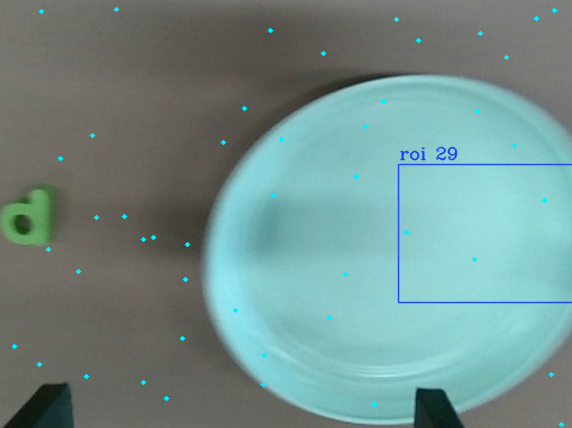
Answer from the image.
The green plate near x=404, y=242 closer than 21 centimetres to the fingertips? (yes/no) yes
